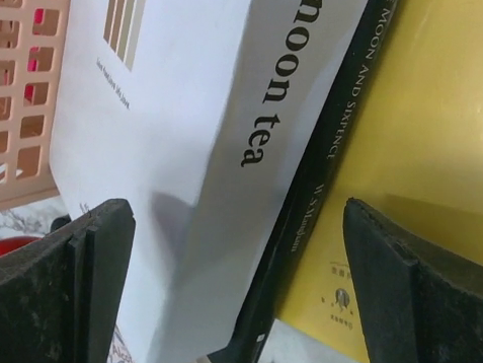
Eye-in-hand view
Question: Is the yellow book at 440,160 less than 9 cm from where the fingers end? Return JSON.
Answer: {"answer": true}

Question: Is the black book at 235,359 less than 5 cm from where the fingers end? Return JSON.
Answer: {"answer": false}

